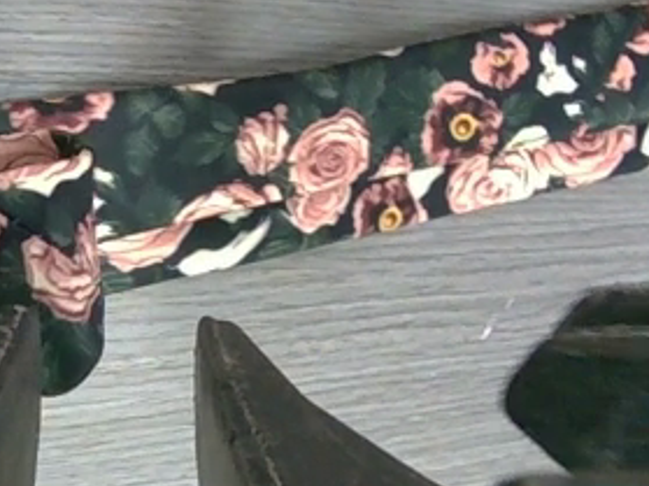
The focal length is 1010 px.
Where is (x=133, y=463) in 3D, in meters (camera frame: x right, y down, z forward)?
(-0.046, 0.053, 0.240)

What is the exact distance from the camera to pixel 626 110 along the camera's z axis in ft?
0.941

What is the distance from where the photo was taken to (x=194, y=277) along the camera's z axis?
0.237 metres

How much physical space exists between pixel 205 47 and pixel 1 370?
12.7 centimetres

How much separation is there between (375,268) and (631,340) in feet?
0.422

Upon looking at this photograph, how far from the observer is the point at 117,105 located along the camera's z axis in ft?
0.677

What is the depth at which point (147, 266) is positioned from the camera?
22.4cm

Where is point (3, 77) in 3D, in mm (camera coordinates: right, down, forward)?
(-66, -34, 199)

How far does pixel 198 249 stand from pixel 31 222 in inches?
2.49

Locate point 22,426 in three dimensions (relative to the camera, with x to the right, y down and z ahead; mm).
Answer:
(-36, 22, 117)

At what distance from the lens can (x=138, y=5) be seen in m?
0.213

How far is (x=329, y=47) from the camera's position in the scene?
0.243 m

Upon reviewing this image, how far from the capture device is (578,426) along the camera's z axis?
13.3 cm

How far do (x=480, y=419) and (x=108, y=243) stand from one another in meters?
0.136

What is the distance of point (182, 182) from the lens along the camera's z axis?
21.5 cm

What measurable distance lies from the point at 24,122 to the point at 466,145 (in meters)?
0.113

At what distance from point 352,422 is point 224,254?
69 mm

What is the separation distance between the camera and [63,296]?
17.2 cm
